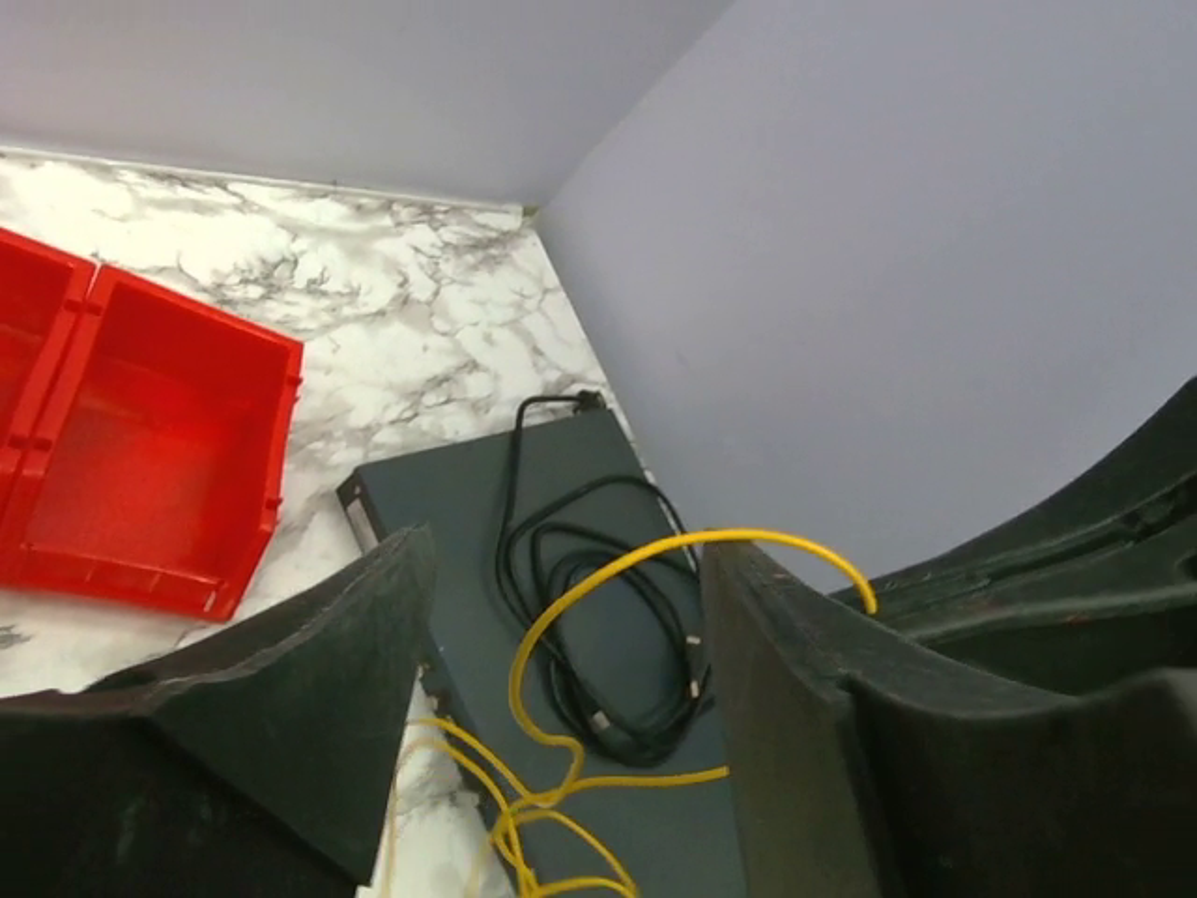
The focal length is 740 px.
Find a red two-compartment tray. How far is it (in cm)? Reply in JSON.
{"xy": [143, 496], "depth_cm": 45.0}
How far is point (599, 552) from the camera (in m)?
0.628
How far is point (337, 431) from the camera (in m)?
0.566
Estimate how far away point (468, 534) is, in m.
0.551
